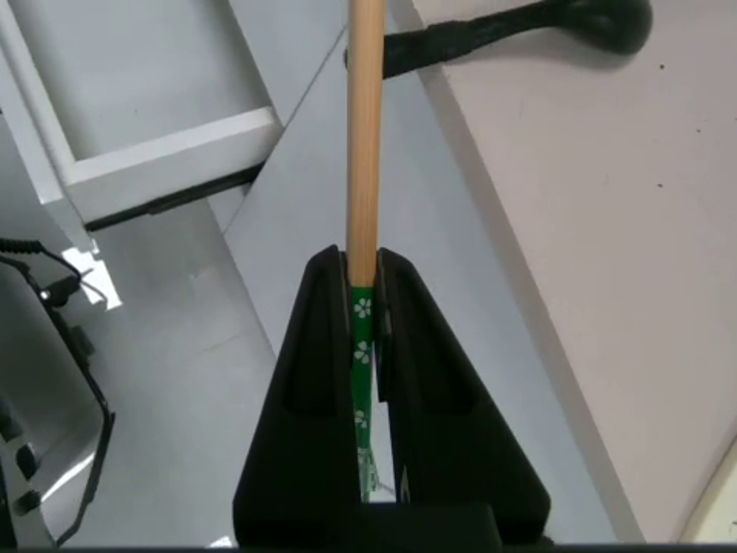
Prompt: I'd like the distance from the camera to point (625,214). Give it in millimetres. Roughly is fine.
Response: Depth: 226 millimeters.

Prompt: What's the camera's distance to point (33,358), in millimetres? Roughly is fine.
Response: Point (33,358) sits about 612 millimeters away.

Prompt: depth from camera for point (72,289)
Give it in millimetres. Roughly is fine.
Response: Its depth is about 704 millimeters.

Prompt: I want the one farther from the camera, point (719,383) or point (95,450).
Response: Point (95,450) is more distant.

